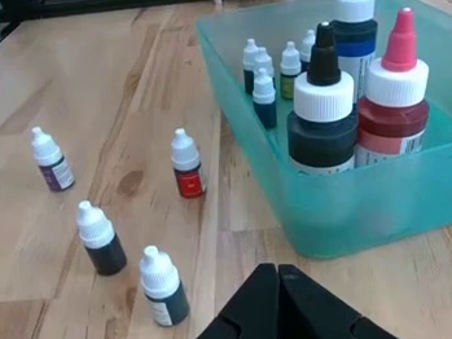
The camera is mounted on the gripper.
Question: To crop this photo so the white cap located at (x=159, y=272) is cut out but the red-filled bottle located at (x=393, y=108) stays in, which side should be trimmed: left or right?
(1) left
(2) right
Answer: (1)

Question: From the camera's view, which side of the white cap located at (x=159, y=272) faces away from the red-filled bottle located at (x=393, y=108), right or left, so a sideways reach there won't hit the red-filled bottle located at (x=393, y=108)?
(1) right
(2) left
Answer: (2)

